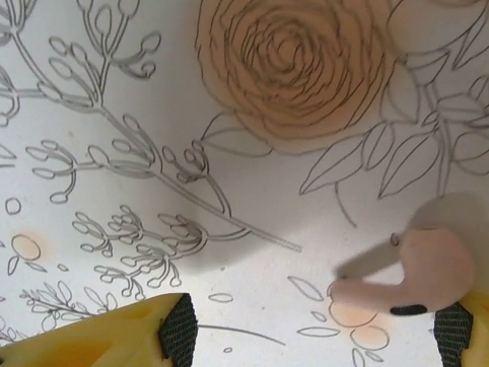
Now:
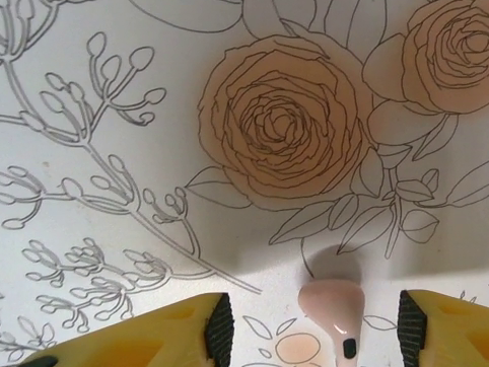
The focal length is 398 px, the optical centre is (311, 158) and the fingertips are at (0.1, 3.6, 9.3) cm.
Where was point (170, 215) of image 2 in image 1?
[193, 172]
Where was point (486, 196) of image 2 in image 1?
out of view
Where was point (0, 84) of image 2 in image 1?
[14, 58]
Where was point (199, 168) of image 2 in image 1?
[210, 117]
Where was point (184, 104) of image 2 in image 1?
[181, 47]
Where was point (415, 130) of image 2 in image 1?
[450, 28]
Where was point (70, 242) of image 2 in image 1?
[109, 211]
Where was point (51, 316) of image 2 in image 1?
[110, 286]
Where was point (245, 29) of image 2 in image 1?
out of view
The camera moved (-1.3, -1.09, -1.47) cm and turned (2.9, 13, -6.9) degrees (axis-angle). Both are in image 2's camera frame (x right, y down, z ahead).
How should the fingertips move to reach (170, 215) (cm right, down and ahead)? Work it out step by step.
In image 1: (193, 172)
Lens distortion: small
Corrected for the turn = (193, 172) rotated by (-2.9, -13, 6.9) degrees = (83, 173)
Parallax in x = 83 - 170 = -87 px
Pixels from centre = 83 - 311 = -228 px
Depth = (focal length * move right - pixels from centre * move ahead) / parallax = (398 * (-1.3) - (-228) * (-1.47)) / (-87) = (-517.4 - 335.16) / (-87) = -852.56 / (-87) = 9.8 cm
Right of the camera = (x - centre x) * depth / focal length = (170 - 311) * 9.8 / 398 = -3.5 cm
Down from the camera = (y - centre y) * depth / focal length = (215 - 158) * 9.8 / 398 = 1.4 cm
From the fingertips = (right, down, depth) - fingertips = (-3.5, 1.4, 9.8) - (0.1, 3.6, 9.3) = (-3.6, -2.2, 0.5) cm
Between the fingers? no
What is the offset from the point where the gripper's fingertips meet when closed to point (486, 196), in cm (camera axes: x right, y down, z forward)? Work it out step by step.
In image 1: out of view, so can't triangulate
Depth by eye: about 9.5 cm
Right of the camera = (x - centre x) * depth / focal length = (486 - 311) * 9.5 / 398 = 4.2 cm
Down from the camera = (y - centre y) * depth / focal length = (196 - 158) * 9.5 / 398 = 0.9 cm
From the fingertips = (right, down, depth) - fingertips = (4.2, 0.9, 9.5) - (0.1, 3.6, 9.3) = (4.1, -2.7, 0.2) cm
Between the fingers? no
